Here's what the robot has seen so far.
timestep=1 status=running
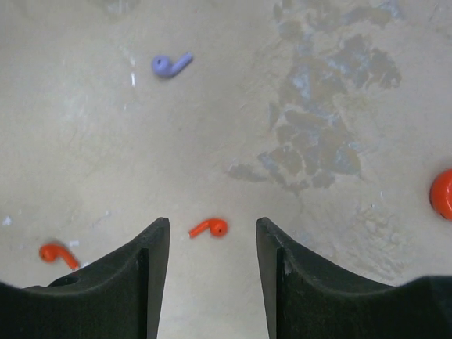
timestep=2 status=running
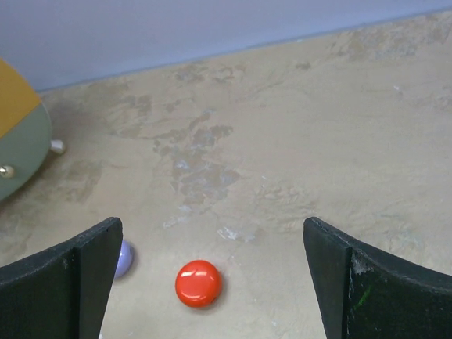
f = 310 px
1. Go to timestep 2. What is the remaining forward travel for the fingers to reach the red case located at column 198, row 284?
~4.0 centimetres
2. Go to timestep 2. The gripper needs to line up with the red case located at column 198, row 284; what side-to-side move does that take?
1.6 centimetres to the left
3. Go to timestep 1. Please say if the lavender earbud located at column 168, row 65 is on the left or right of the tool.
left
